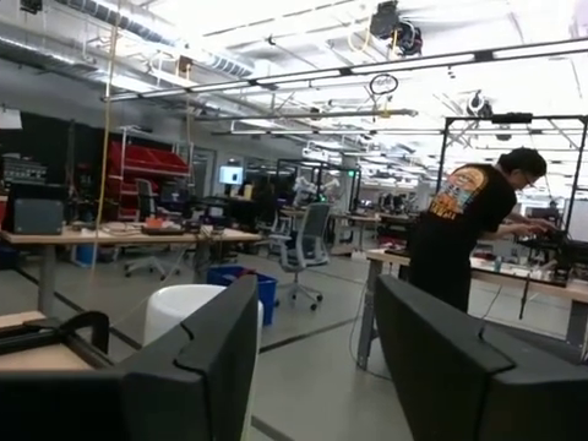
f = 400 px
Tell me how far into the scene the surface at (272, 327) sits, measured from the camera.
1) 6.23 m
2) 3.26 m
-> 2) 3.26 m
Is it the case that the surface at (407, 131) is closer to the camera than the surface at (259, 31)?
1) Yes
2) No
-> 2) No
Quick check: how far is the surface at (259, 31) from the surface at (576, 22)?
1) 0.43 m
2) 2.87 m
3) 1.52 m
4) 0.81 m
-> 2) 2.87 m
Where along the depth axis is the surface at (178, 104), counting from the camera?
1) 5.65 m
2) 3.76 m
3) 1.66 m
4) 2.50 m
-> 1) 5.65 m
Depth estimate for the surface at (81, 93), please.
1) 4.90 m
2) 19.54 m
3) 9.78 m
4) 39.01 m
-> 1) 4.90 m
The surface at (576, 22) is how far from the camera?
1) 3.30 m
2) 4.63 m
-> 1) 3.30 m
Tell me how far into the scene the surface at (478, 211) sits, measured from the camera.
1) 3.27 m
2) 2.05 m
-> 2) 2.05 m
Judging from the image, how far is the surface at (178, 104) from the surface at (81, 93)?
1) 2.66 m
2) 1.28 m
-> 2) 1.28 m
